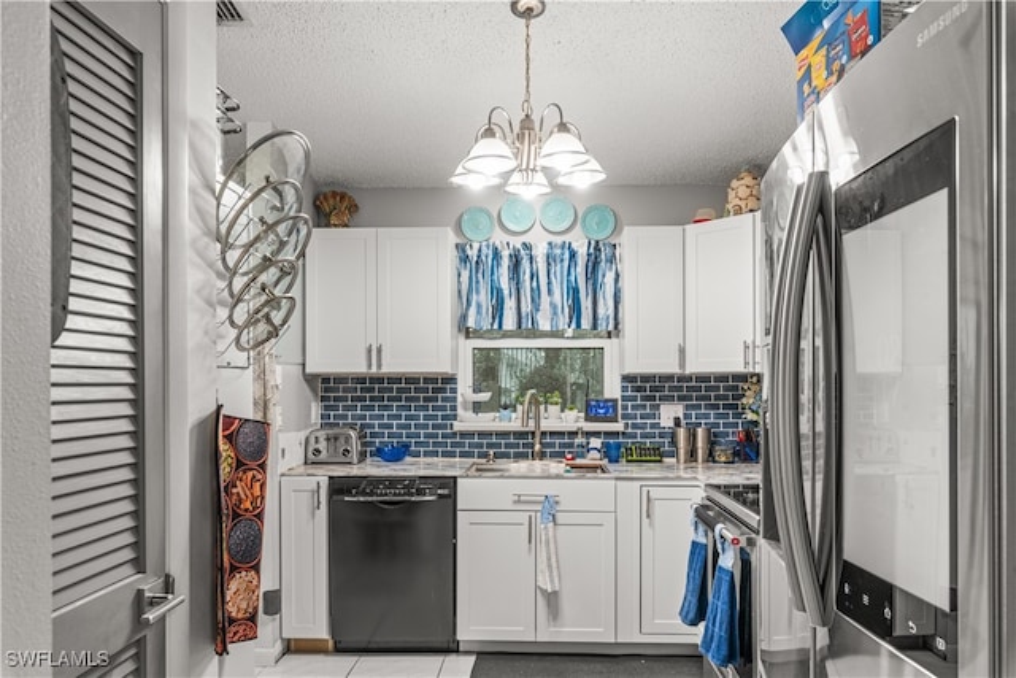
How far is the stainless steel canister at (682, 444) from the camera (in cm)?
427.0
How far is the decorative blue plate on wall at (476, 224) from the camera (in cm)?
445.3
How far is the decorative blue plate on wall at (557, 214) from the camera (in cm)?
443.0
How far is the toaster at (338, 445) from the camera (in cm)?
412.9
